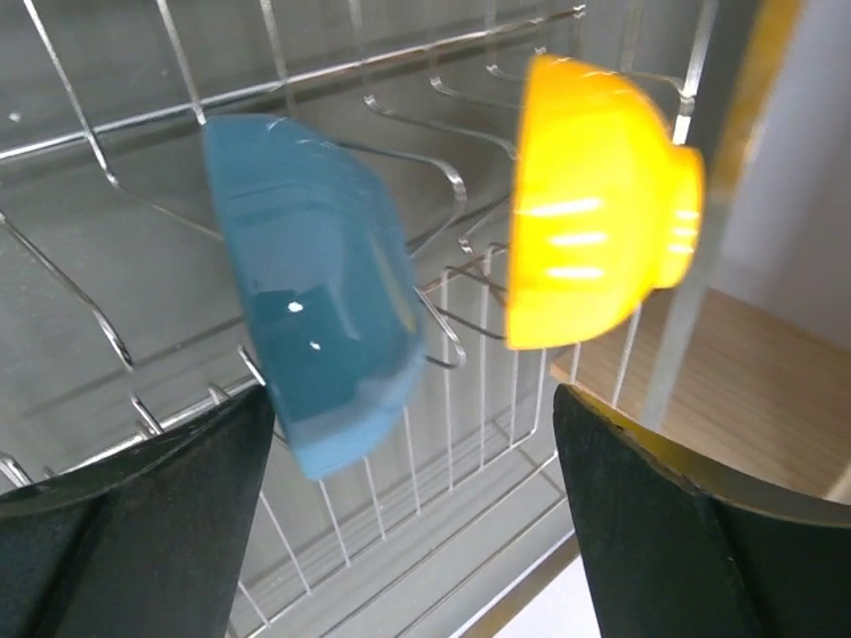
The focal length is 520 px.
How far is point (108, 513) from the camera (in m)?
0.070
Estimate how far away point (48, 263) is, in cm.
17.3
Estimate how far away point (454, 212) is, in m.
0.278
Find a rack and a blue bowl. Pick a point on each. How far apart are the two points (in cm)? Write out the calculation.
Rack: pixel (154, 265), depth ~ 19.8 cm
Blue bowl: pixel (314, 238), depth ~ 13.3 cm
Gap across the image ~ 7.5 cm
Depth gap = 19.8 - 13.3 = 6.5 cm
Straight-line distance = sqrt(gap across the image**2 + depth gap**2) = sqrt(7.5**2 + 6.5**2) = 9.9 cm
